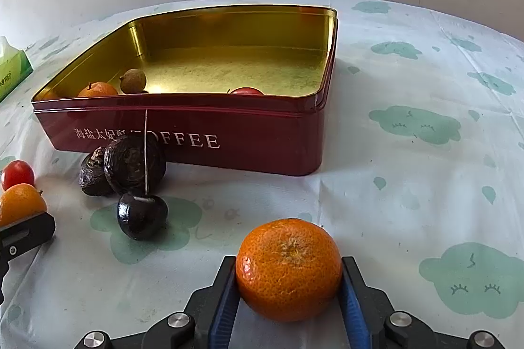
Suppose the dark fruit near (x=141, y=214) is moved to where the orange fruit near (x=288, y=267) now sits. Which way does it go in the image, left or right? Answer in JSON. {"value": "right"}
From which side of the photo should a sideways-moving cover start so that the dark fruit near (x=141, y=214) stays visible longer than the orange fruit near (x=288, y=267), left or right? Answer in JSON. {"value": "right"}
